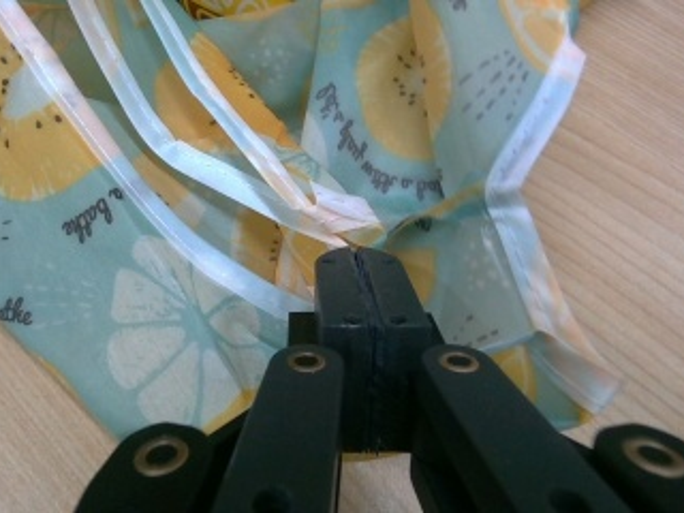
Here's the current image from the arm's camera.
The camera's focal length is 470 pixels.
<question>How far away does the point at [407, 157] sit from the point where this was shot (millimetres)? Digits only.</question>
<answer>127</answer>
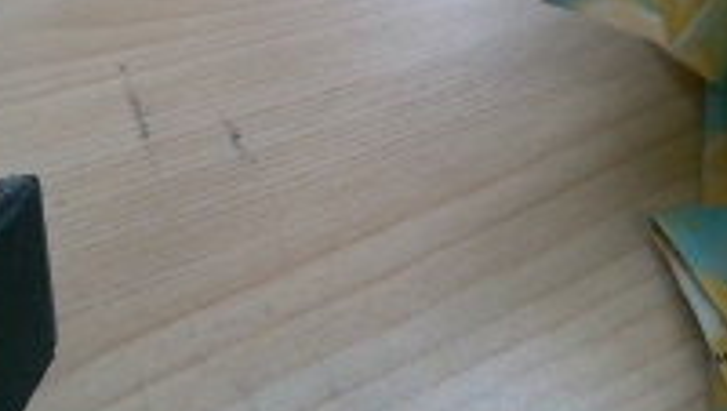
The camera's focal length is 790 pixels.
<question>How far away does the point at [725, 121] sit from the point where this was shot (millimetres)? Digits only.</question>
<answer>197</answer>
